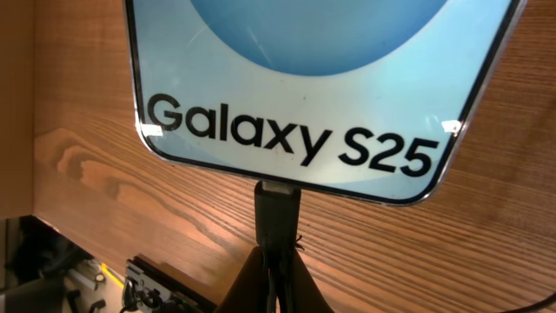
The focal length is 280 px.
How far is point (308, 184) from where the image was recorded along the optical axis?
0.206ft

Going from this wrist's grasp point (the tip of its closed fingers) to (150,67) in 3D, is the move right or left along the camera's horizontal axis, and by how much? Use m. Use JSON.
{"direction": "left", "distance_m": 0.026}

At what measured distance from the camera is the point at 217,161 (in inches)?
2.58

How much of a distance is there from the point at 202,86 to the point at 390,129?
0.039 meters

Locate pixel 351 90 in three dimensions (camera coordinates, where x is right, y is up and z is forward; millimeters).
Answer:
(14, 12, 54)

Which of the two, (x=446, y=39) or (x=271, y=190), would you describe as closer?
(x=446, y=39)

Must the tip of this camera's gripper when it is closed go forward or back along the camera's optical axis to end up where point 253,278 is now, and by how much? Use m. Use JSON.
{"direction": "back", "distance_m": 0.026}

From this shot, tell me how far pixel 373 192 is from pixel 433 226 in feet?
0.836

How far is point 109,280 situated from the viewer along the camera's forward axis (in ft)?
6.952

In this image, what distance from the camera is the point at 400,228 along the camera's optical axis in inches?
11.20

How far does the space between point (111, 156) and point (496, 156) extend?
22.07 inches

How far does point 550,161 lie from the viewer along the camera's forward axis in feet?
0.741

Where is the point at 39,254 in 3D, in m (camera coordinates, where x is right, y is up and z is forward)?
(-1.604, -0.670, 1.896)

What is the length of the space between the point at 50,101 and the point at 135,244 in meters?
0.378

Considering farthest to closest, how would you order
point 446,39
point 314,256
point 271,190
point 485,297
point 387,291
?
point 314,256 > point 387,291 > point 485,297 > point 271,190 > point 446,39

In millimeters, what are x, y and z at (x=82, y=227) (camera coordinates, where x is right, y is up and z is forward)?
(-402, -149, 581)

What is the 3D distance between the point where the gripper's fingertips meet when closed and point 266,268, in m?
0.018

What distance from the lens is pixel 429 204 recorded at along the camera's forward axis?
0.888ft

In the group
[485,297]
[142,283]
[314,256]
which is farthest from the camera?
[142,283]

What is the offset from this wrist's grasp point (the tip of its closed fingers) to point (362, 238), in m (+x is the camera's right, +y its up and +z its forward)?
(0.095, -0.055, 0.210)

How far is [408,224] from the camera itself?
0.922 feet

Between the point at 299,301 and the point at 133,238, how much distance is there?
1.718 feet

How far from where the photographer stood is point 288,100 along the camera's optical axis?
5.7 centimetres

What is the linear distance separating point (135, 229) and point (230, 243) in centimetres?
21.1

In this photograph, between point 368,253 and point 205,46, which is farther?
point 368,253

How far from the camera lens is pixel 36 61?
0.621 meters

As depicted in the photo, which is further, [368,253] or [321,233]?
[321,233]
